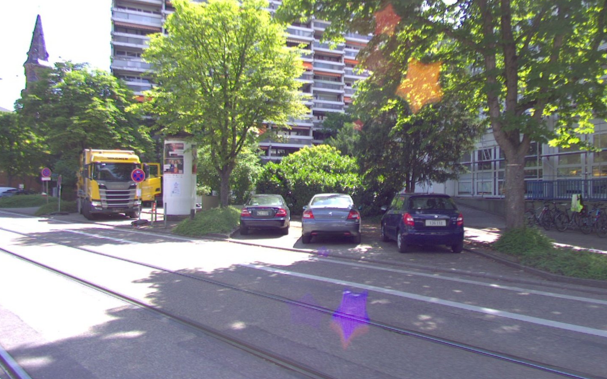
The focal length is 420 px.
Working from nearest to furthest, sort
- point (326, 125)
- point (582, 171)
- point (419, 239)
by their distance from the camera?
point (419, 239)
point (582, 171)
point (326, 125)

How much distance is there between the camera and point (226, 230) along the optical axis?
50.8 feet

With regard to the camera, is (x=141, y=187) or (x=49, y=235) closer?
(x=49, y=235)

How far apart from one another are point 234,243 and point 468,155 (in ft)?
31.2

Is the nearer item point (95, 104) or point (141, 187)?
point (141, 187)

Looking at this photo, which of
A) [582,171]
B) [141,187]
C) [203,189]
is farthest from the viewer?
[203,189]

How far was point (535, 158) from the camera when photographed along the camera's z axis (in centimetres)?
2044

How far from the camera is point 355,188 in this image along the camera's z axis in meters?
20.3

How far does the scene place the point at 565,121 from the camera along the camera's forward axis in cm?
1256

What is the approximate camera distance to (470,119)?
1593 centimetres

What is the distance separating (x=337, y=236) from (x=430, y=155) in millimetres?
6049

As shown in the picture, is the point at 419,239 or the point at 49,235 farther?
the point at 49,235

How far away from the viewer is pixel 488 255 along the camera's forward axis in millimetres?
9708

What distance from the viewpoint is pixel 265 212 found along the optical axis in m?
14.5

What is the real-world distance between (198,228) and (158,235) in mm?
2401

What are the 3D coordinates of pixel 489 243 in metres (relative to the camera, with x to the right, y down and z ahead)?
(5.75, 1.63, 12.72)

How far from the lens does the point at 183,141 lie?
2114 centimetres

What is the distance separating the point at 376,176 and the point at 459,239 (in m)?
8.01

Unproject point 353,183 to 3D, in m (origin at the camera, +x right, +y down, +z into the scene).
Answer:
(2.43, -0.27, 20.34)

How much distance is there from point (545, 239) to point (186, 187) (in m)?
16.1

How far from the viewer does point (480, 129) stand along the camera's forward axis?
1527cm

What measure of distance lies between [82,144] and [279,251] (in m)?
27.5

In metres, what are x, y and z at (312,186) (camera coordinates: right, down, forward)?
(0.50, -0.14, 21.49)
